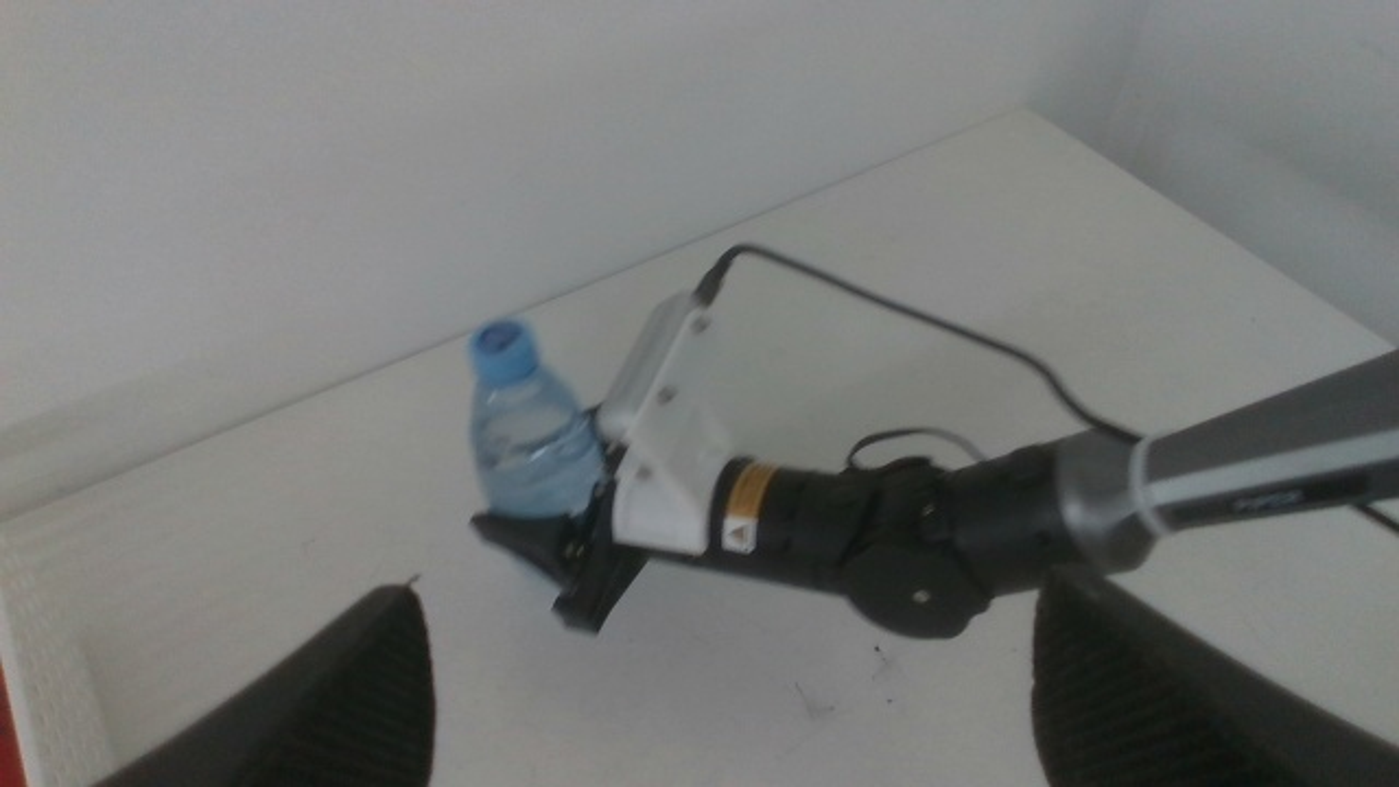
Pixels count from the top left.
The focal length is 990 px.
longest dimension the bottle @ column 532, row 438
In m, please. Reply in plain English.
The true length of the bottle @ column 532, row 438, not its pixel size, is 0.098 m.
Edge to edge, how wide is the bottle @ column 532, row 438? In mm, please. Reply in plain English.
The bottle @ column 532, row 438 has a width of 52 mm.
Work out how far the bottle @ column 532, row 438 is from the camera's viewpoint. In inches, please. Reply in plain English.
The bottle @ column 532, row 438 has a depth from the camera of 17.9 in.
